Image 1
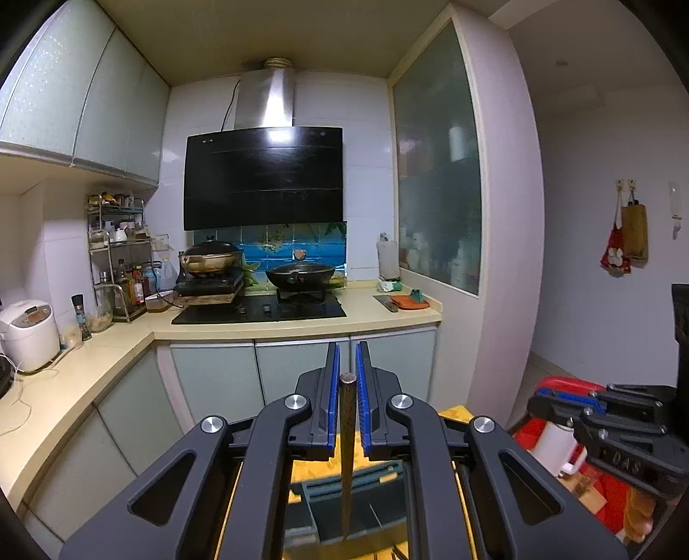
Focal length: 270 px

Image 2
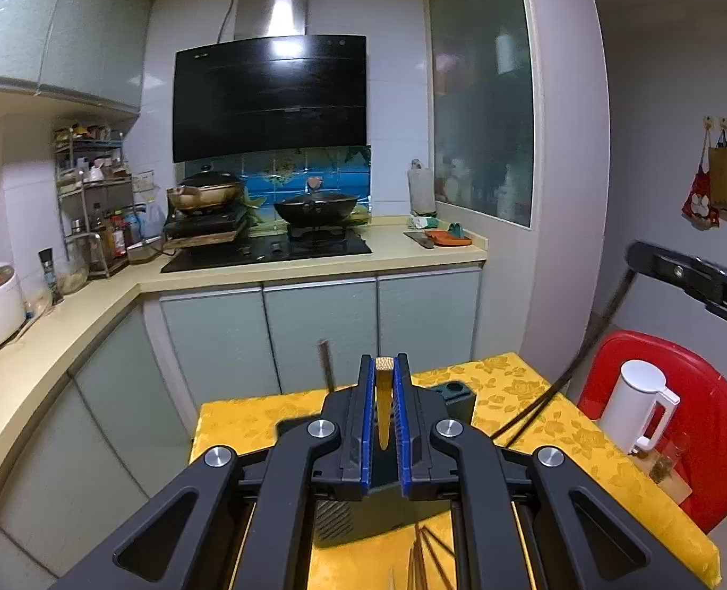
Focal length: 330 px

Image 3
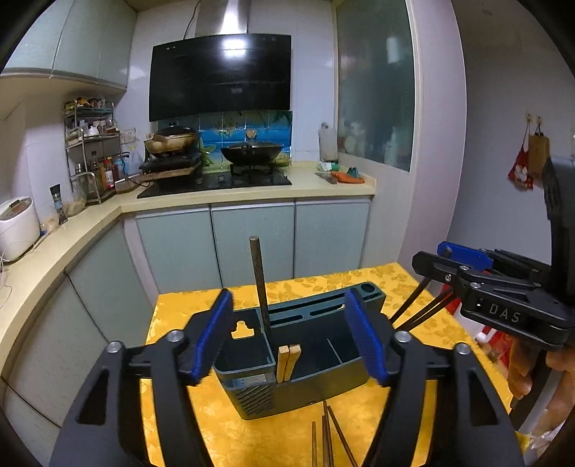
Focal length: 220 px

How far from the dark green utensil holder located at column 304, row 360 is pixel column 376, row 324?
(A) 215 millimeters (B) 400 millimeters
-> A
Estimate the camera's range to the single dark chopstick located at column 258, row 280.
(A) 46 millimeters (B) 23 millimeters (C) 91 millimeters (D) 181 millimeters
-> D
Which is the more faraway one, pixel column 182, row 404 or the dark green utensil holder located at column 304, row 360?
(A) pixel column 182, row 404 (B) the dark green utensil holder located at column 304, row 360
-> B
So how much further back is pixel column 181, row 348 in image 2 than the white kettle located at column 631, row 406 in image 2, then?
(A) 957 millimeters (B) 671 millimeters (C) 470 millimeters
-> C
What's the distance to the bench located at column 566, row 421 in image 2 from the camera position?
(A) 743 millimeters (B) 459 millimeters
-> B
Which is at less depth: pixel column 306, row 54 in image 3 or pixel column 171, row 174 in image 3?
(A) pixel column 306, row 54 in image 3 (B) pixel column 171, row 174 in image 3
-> B
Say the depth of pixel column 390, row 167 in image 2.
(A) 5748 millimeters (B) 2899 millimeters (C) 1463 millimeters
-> C
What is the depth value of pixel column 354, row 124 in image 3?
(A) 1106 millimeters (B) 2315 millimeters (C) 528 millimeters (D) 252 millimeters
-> A
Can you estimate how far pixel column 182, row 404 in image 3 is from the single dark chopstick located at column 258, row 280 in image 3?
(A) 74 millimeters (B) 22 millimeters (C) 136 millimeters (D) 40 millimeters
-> C
